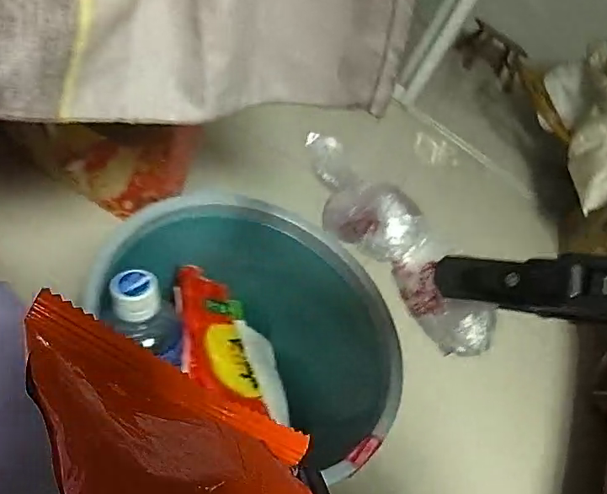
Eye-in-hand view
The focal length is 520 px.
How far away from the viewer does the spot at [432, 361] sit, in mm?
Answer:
~1018 mm.
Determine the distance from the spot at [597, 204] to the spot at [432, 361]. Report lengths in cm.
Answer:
~83.1 cm.
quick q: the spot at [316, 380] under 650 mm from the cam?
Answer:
Yes.
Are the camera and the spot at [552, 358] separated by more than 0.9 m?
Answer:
Yes.
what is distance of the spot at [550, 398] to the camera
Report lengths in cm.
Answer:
~112.1 cm.
